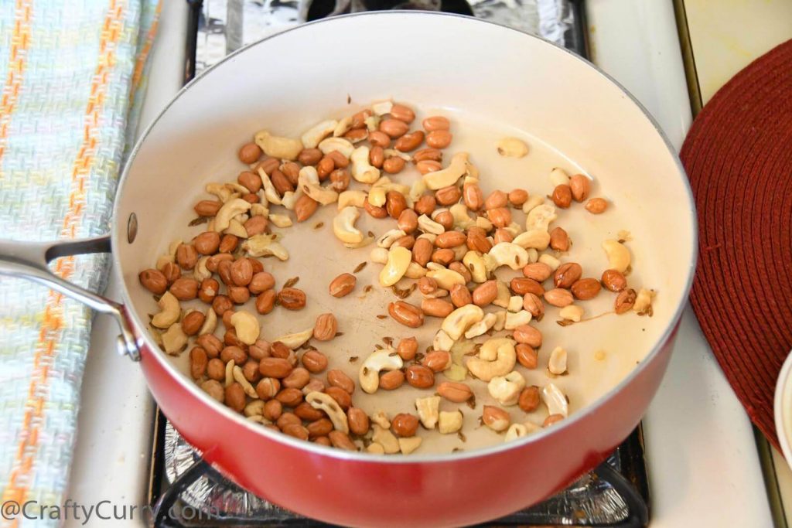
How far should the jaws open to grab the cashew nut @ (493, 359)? roughly 1.7 cm
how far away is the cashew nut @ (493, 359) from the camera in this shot roughly 60.6 cm
